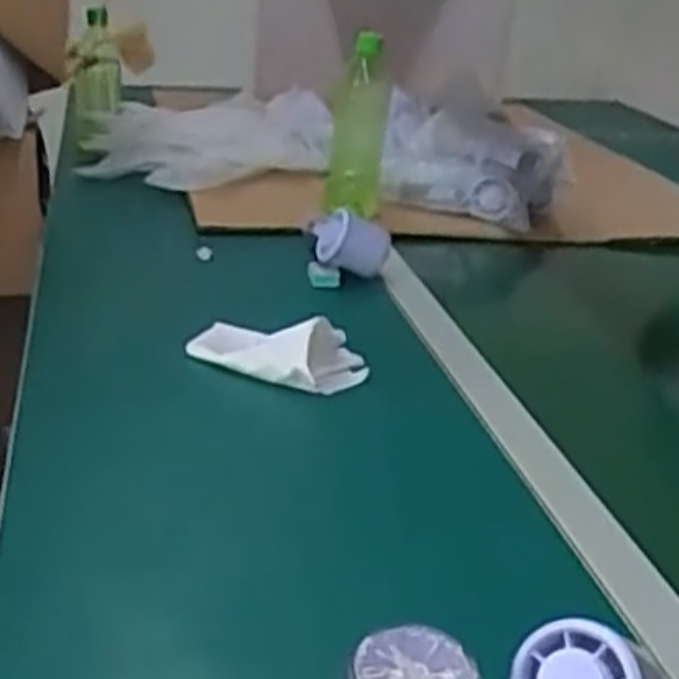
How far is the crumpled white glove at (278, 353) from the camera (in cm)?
90.3
